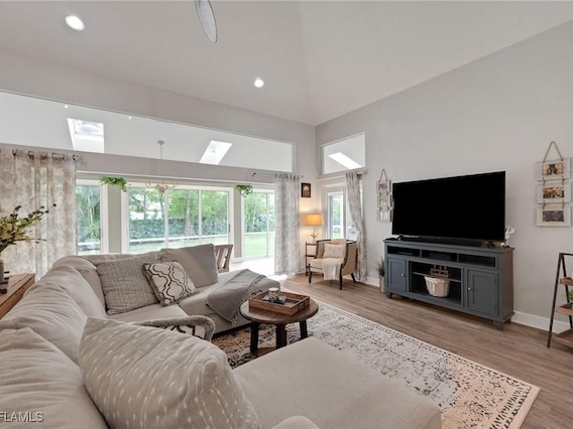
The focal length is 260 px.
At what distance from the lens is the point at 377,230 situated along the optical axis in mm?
4660

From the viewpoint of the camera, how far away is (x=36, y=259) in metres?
3.48

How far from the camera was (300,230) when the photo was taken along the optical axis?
5753 mm

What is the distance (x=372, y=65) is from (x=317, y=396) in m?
4.40

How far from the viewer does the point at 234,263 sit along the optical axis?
24.2 feet

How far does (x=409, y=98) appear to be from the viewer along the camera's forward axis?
4176 millimetres

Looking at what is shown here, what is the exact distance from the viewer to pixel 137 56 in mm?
3704

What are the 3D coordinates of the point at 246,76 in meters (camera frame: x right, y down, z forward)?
(-0.65, -2.31, 4.32)

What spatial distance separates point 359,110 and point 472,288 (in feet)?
11.9

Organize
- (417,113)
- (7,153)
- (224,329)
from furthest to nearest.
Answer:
(417,113), (7,153), (224,329)

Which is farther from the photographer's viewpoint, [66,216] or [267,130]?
[267,130]

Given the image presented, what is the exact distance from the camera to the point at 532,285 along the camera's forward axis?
116 inches

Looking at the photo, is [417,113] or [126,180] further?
[126,180]

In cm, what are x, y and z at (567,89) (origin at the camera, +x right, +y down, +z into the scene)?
(307, -137, 268)

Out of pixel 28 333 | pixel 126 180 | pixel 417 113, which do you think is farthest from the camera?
pixel 126 180

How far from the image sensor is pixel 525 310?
2976mm

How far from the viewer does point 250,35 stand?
3736 mm

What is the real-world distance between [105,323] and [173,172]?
3.89 m

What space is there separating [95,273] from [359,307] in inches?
123

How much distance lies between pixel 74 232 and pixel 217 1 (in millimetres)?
3629

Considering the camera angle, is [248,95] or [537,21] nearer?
[537,21]

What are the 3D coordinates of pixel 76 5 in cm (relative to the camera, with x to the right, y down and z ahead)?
(-239, -238, 303)

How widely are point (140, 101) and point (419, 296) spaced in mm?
5121
